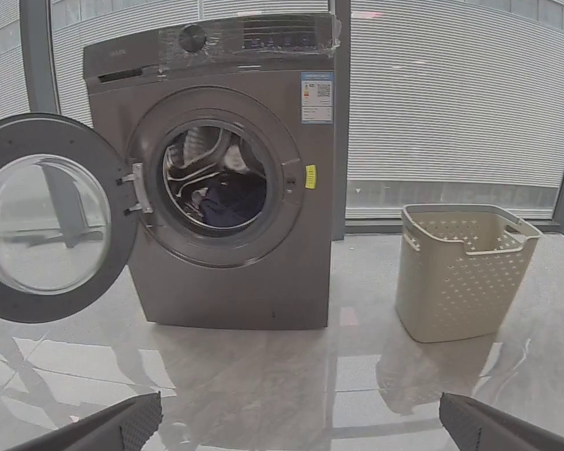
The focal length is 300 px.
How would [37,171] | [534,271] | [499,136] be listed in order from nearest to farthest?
[37,171] < [534,271] < [499,136]

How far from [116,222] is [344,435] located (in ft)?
2.358

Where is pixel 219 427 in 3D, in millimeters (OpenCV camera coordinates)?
(-147, 461, 592)

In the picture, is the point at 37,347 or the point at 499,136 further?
the point at 499,136

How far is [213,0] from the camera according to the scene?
1.156m

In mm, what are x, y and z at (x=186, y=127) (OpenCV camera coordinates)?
(-217, -225, 655)

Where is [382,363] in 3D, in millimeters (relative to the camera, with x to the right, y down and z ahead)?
(274, 378, 742)

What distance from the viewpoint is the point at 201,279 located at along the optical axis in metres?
0.821

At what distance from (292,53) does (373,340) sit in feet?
2.568

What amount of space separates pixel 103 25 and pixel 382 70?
1344mm

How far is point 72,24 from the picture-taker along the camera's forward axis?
46.23 inches

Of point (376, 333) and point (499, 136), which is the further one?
point (499, 136)

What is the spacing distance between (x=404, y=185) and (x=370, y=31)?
30.35 inches

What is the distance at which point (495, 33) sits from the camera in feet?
3.633

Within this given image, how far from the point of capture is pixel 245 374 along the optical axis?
0.737 metres

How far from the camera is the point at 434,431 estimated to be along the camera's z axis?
53.6cm

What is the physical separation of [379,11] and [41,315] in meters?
1.596

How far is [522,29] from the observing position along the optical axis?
1076 mm

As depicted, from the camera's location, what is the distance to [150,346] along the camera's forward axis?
0.831m

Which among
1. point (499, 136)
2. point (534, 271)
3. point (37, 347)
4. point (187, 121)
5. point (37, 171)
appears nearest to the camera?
point (37, 171)

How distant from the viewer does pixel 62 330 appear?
2.888 feet

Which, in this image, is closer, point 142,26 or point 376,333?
point 376,333

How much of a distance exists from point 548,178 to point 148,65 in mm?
2070
